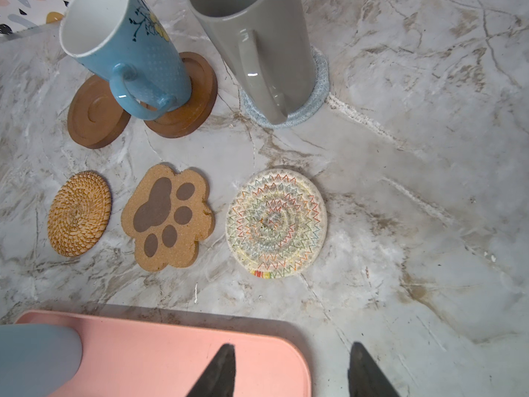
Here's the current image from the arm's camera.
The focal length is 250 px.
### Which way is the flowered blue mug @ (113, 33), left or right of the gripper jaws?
left

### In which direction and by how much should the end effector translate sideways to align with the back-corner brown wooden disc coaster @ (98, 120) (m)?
left 0.274 m

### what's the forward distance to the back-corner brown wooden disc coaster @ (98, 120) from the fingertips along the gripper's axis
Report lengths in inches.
11.9 in

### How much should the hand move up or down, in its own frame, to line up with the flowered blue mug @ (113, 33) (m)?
up 0.121 m

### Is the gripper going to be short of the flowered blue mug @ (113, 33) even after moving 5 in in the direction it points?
yes

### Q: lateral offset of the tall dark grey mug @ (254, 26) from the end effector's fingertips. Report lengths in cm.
left 2.7 cm

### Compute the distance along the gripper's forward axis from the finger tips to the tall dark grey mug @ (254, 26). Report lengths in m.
0.143 m

